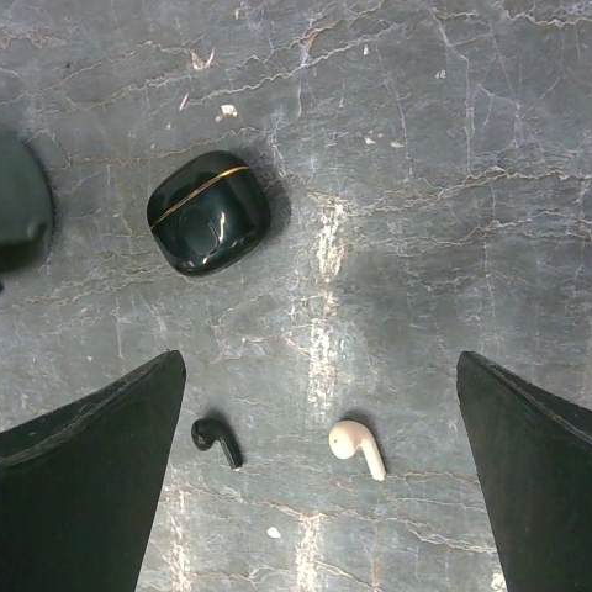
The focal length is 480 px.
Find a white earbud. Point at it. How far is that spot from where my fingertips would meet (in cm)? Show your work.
Where the fingertips would meet: at (319, 364), depth ≈ 14.9 cm
White earbud: at (347, 438), depth ≈ 20.5 cm
Forward = object depth - fingertip depth = 20.5 - 14.9 = 5.6 cm
Right of the fingertips ≈ 1.1 cm
Down from the fingertips ≈ 3.9 cm
Total distance = sqrt(forward^2 + right^2 + down^2) = sqrt(5.6^2 + 1.1^2 + 3.9^2) = 6.9 cm
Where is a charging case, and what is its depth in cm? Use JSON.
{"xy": [207, 212], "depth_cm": 19.1}
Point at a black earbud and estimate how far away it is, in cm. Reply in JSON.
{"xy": [202, 432], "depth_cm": 23.3}
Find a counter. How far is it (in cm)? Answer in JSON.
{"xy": [526, 185], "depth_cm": 17.0}
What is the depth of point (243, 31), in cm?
19.6
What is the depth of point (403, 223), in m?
0.19
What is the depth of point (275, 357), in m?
0.22
